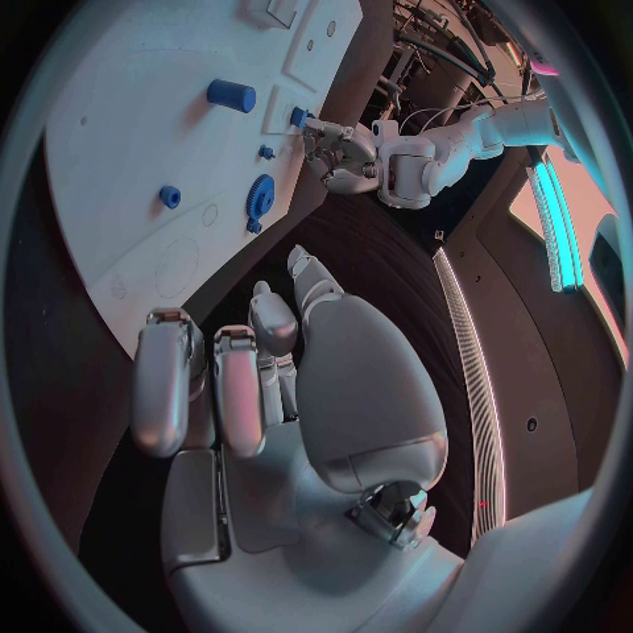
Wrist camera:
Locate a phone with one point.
No phone visible
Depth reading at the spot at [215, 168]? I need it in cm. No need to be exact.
Approx. 14 centimeters
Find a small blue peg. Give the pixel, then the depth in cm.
[169, 194], 9 centimeters
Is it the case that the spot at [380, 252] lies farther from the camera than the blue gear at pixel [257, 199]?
Yep
